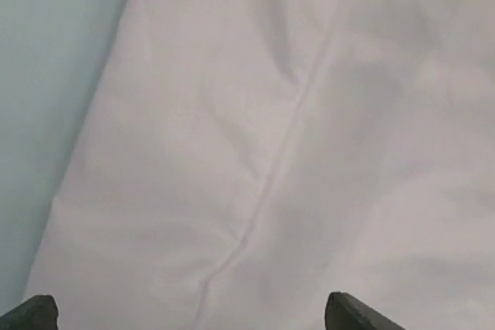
<question>Is the white cloth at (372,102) sitting left or right of the fingertips?</question>
<answer>The side of the gripper that the white cloth is on is the right.</answer>
<question>what's the forward distance to the white cloth from the fingertips along the gripper's pointing direction
In millimeters, please.</question>
<answer>The white cloth lies ahead of the gripper tips, along the gripper axis, by 110 mm.</answer>
